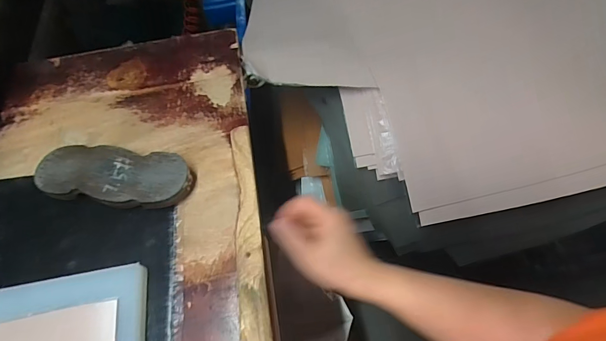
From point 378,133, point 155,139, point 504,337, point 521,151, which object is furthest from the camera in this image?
point 521,151

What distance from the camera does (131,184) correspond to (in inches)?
18.06

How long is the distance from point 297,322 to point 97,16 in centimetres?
85.9

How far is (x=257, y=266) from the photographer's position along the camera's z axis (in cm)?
41.2

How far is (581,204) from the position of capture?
0.629 meters

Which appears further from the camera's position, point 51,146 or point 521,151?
point 521,151

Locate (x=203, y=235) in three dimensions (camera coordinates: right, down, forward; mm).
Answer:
(-122, 80, 453)

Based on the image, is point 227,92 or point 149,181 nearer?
point 149,181

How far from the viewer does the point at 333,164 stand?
68.0 centimetres

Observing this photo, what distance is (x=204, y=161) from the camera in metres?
0.506

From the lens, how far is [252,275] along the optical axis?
406 millimetres

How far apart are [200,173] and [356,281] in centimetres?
25.4

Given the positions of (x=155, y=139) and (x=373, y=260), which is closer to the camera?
(x=373, y=260)

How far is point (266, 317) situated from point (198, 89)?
358mm

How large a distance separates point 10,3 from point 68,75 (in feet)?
0.549

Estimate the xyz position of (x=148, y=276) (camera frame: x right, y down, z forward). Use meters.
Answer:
(-0.180, 0.124, 0.430)

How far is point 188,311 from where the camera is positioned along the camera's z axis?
1.341ft

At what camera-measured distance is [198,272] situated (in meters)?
0.432

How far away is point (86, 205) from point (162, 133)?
138 millimetres

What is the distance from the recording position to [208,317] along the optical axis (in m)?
0.413

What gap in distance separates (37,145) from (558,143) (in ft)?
2.757

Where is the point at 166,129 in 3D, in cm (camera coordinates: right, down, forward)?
(-19.7, -5.9, 53.4)

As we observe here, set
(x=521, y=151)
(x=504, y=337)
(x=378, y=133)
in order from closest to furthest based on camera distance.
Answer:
1. (x=504, y=337)
2. (x=378, y=133)
3. (x=521, y=151)
